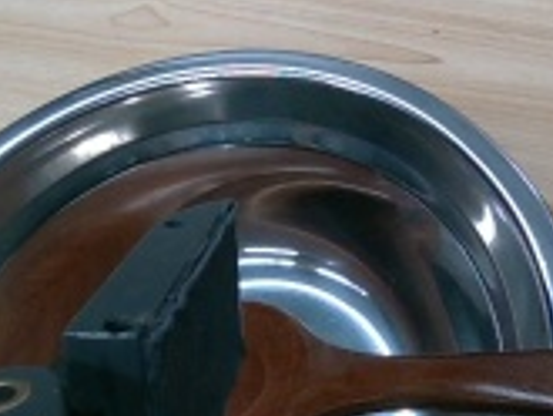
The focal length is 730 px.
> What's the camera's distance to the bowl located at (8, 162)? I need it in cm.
Its depth is about 16.1 centimetres.
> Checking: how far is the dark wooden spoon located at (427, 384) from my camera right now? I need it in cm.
Depth: 10.5 centimetres.
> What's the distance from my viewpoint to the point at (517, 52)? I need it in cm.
I'd say 21.5 centimetres.
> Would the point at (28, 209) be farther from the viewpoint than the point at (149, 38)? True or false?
False
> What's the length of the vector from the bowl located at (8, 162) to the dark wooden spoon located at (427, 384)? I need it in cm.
approx 10.1 centimetres
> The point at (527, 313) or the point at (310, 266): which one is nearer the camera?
The point at (527, 313), by the look of it.
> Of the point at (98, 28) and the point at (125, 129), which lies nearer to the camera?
The point at (125, 129), I think.
